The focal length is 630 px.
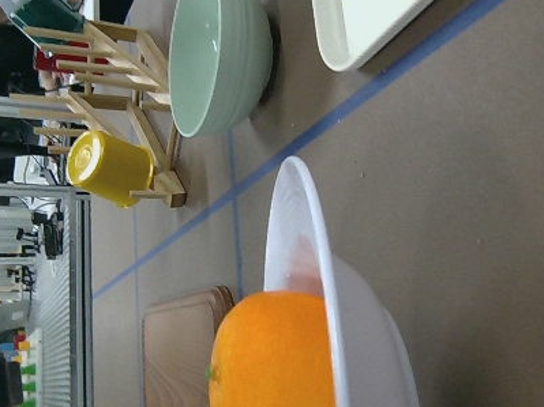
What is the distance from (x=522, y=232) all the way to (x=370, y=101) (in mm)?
139

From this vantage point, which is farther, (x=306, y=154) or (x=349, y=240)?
(x=306, y=154)

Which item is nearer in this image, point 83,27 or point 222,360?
point 222,360

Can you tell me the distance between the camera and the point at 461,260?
0.946 feet

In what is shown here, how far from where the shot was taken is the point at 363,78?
1.223ft

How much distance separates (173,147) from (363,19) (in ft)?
1.330

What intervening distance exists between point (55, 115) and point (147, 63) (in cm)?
20.7

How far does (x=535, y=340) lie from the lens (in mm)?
246

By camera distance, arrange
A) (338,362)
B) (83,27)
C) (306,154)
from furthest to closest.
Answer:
(83,27) > (306,154) > (338,362)

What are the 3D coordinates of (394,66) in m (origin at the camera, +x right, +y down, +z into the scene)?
(0.068, -0.076, 0.344)

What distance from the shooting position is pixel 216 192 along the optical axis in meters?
0.610

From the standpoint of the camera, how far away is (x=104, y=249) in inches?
45.59

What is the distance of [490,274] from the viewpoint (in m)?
0.271

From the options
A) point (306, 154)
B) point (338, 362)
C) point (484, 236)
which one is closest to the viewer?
point (338, 362)

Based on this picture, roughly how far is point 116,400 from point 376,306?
933 mm

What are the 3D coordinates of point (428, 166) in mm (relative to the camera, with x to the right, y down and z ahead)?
(79, -19, 314)

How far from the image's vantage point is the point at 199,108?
54.0cm

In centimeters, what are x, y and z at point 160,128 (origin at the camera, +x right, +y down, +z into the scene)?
(-14.1, -9.5, 80.1)

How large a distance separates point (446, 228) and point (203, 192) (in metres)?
0.378

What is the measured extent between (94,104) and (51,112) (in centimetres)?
8.3

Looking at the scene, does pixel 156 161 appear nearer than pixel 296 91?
No

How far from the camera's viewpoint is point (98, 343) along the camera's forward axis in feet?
3.838

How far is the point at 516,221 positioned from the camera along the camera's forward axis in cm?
25.9
